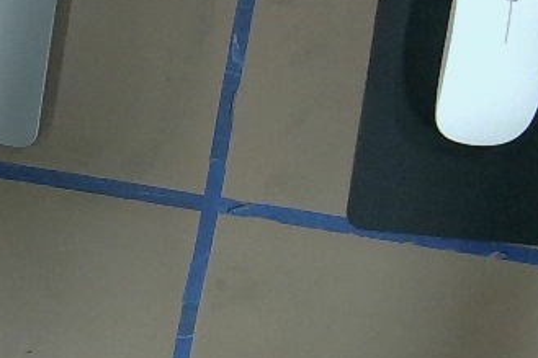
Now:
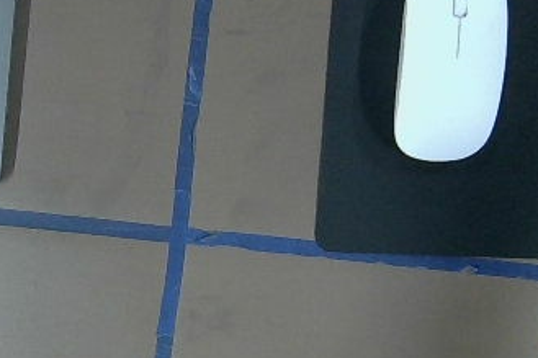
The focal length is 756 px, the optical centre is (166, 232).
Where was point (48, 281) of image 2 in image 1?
[78, 242]
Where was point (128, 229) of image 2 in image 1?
[160, 195]
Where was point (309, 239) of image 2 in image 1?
[341, 216]
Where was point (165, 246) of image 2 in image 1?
[197, 214]
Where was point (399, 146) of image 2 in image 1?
[439, 128]
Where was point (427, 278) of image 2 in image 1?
[455, 261]
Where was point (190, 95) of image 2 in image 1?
[232, 64]
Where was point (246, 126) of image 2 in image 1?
[285, 98]
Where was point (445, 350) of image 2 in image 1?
[466, 333]
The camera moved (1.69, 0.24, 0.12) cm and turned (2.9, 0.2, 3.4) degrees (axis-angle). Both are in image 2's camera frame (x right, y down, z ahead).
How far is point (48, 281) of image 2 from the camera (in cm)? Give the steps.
In image 1: (78, 242)
Lens distortion: small
Corrected for the turn = (78, 242) rotated by (-2.9, -0.2, -3.4) degrees = (77, 286)
Shift in x = 77 - 48 = 29 px
Pixels from centre = 77 - 166 = -89 px
Depth = (focal length * move right - pixels from centre * move ahead) / shift = (756 * 1.69 - (-89) * 0.12) / 29 = (1277.64 - (-10.68)) / 29 = 1288.32 / 29 = 44.4 cm
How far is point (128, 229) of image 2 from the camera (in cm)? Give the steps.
In image 1: (160, 195)
Lens distortion: small
Corrected for the turn = (160, 195) rotated by (-2.9, -0.2, -3.4) degrees = (156, 234)
Shift in x = 156 - 128 = 28 px
Pixels from centre = 156 - 166 = -10 px
Depth = (focal length * move right - pixels from centre * move ahead) / shift = (756 * 1.69 - (-10) * 0.12) / 28 = (1277.64 - (-1.2)) / 28 = 1278.84 / 28 = 45.7 cm
